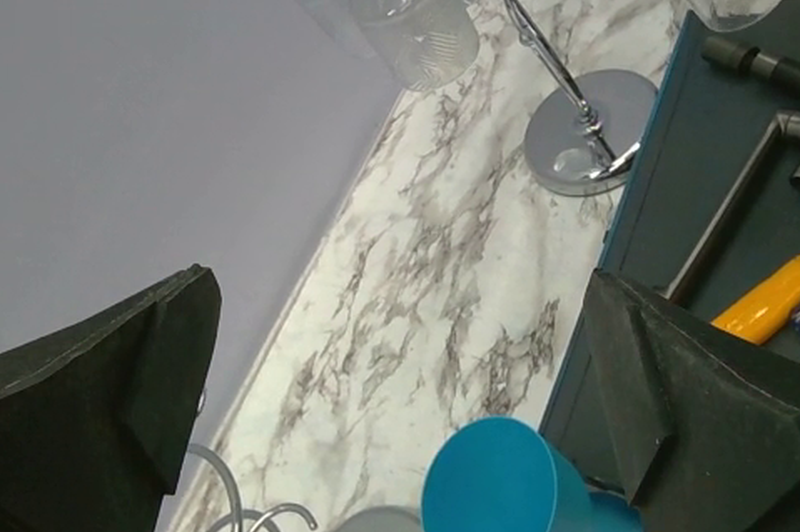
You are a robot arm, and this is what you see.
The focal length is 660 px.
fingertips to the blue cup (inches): 12.3
